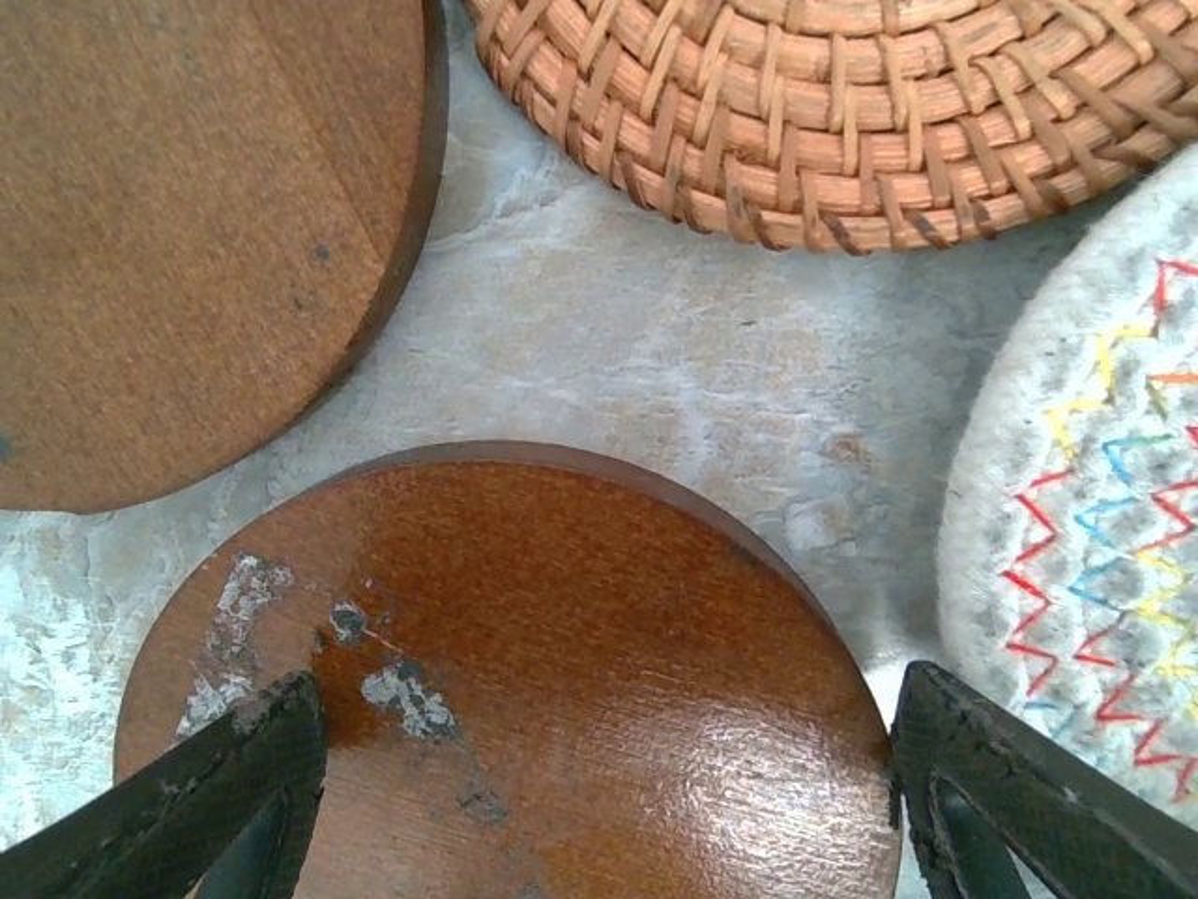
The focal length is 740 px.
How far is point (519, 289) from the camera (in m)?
0.095
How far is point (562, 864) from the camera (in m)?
0.097
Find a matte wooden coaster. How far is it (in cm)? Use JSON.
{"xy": [189, 225], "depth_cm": 9.0}
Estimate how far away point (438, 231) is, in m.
0.093
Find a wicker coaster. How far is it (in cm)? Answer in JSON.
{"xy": [843, 113], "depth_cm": 8.2}
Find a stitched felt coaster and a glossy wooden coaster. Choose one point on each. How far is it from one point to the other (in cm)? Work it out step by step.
Stitched felt coaster: at (1095, 487), depth ≈ 8.2 cm
Glossy wooden coaster: at (564, 620), depth ≈ 9.0 cm
Difference in the image plane ≈ 6.3 cm
Depth difference = 9.0 - 8.2 = 0.8 cm
Total distance = sqrt(difference in the image plane^2 + depth difference^2) = sqrt(6.3^2 + 0.8^2) = 6.4 cm
